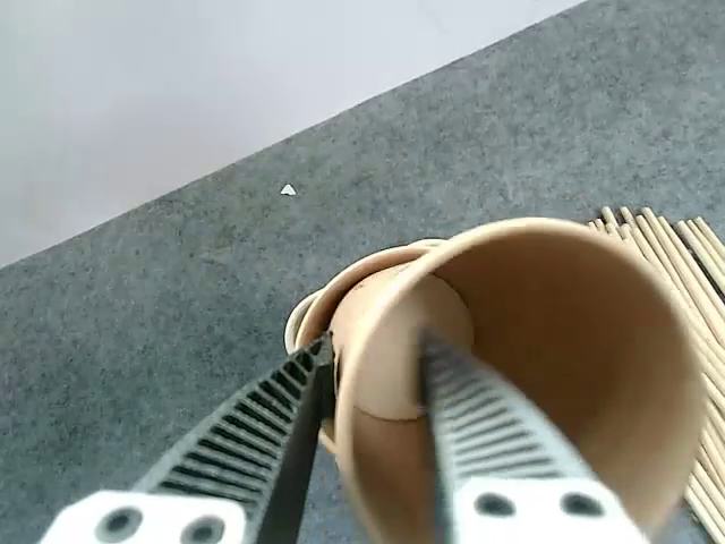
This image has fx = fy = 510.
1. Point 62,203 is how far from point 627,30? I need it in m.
0.456
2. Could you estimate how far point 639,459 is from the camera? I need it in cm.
11.0
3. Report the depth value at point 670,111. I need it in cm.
37.2
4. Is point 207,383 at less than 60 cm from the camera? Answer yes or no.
Yes.
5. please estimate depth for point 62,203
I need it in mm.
382
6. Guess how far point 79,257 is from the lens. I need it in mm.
403
